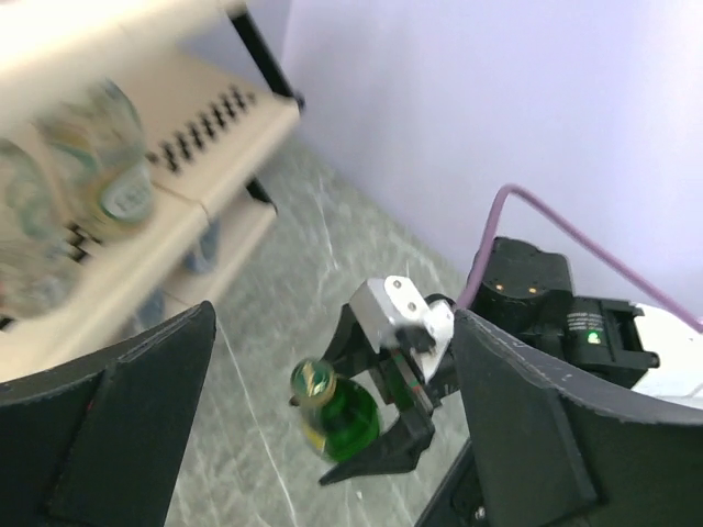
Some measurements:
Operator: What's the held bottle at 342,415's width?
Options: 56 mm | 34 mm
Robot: 56 mm
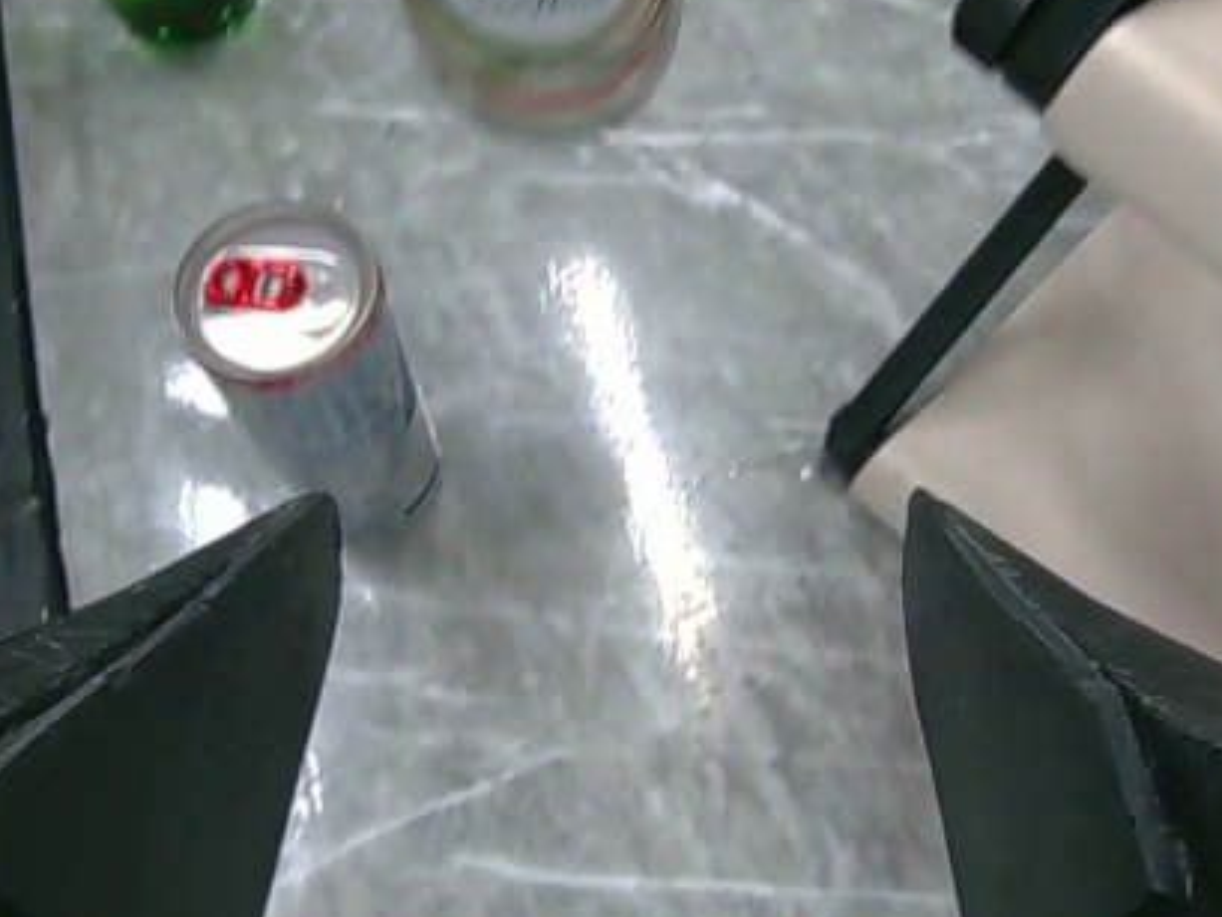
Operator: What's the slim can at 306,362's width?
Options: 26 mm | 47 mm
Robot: 47 mm
